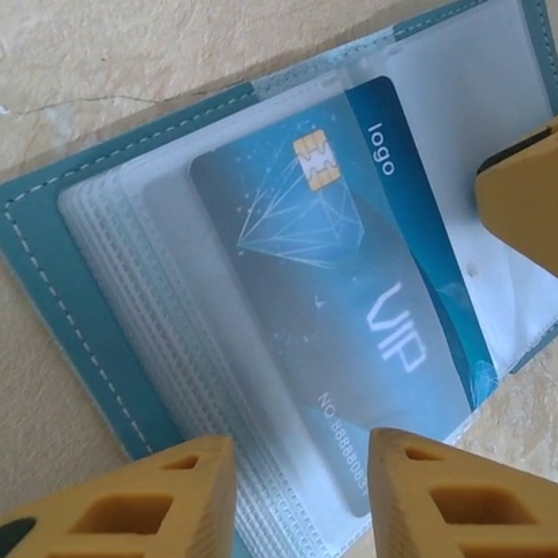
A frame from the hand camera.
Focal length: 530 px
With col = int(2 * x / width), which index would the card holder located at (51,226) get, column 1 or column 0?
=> column 0
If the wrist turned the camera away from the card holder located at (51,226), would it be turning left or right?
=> right
